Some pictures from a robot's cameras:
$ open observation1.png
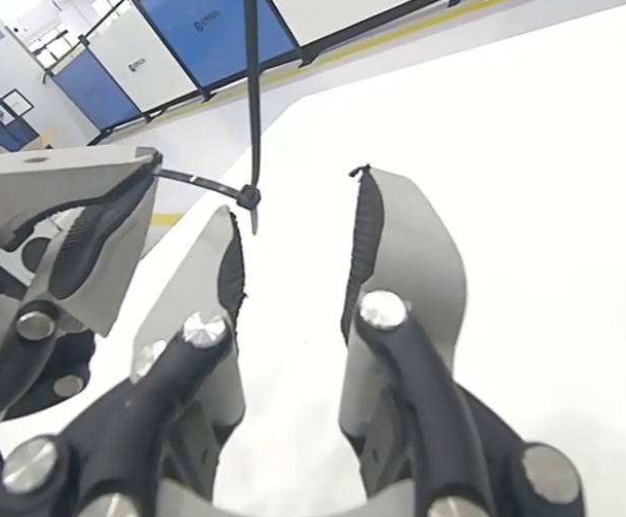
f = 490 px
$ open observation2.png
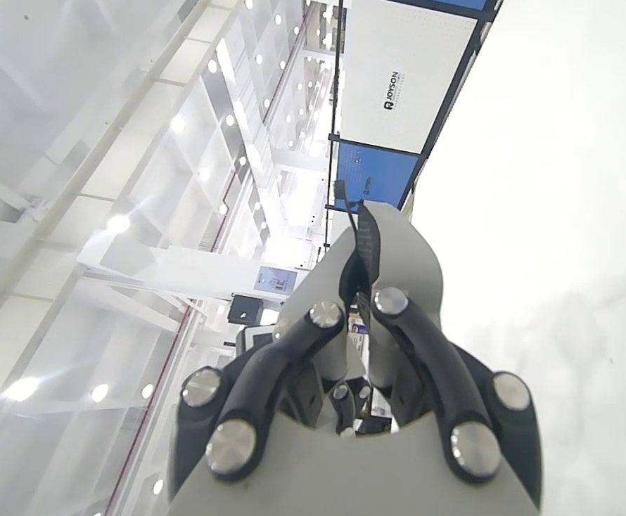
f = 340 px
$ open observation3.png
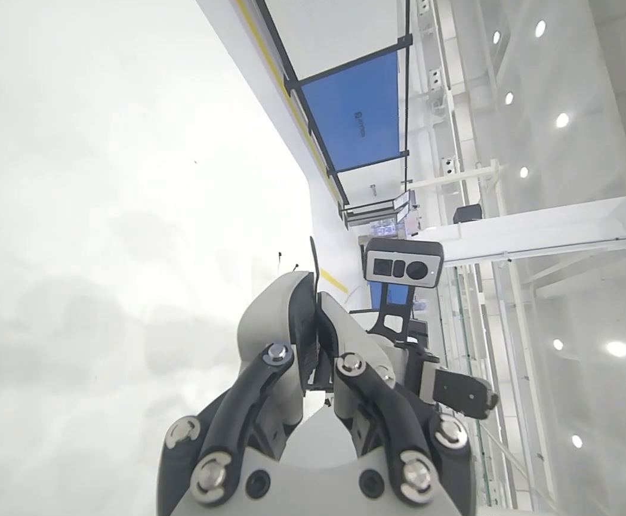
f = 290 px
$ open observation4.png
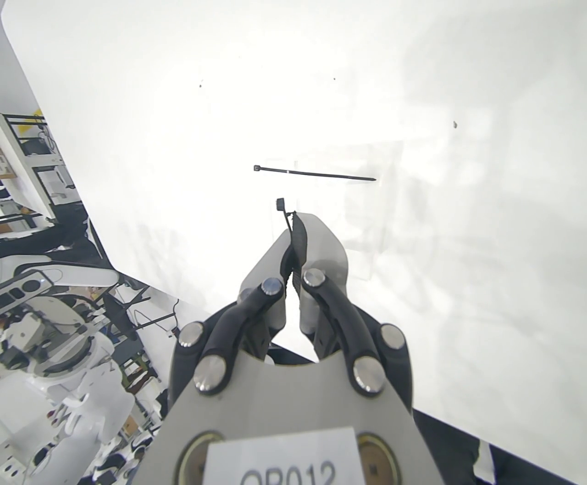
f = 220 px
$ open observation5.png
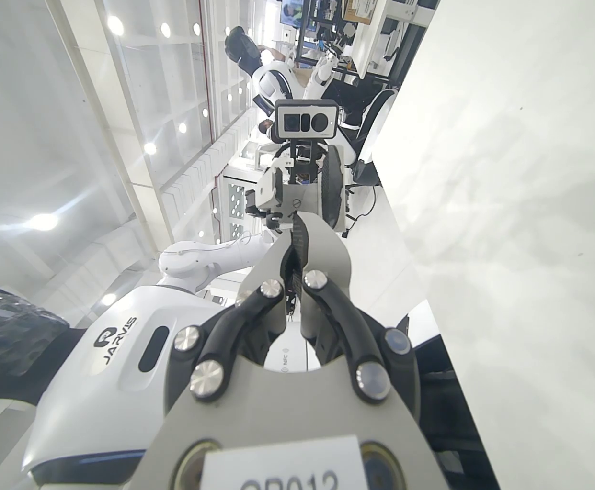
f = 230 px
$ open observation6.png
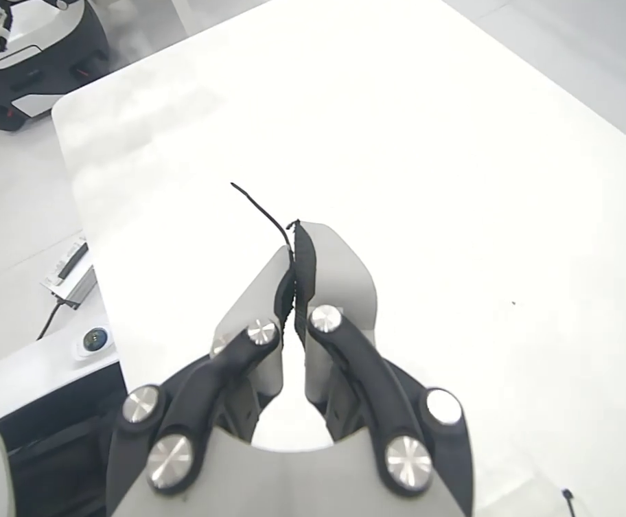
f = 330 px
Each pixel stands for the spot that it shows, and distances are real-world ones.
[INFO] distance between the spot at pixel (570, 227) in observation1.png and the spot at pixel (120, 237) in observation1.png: 25 cm
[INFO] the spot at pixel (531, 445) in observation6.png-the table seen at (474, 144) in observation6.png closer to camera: the spot at pixel (531, 445) in observation6.png
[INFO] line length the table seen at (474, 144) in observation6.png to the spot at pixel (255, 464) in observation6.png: 40 cm
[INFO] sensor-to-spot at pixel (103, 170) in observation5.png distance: 318 cm
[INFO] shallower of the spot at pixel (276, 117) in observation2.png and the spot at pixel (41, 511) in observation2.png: the spot at pixel (41, 511) in observation2.png
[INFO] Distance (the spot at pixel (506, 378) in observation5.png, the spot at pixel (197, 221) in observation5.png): 583 cm
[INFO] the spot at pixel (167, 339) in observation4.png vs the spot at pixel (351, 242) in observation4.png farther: the spot at pixel (167, 339) in observation4.png
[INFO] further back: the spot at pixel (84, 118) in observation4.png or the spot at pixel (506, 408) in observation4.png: the spot at pixel (84, 118) in observation4.png
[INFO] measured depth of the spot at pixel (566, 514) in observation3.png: 290 cm
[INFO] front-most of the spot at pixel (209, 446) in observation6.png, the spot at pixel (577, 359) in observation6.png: the spot at pixel (209, 446) in observation6.png
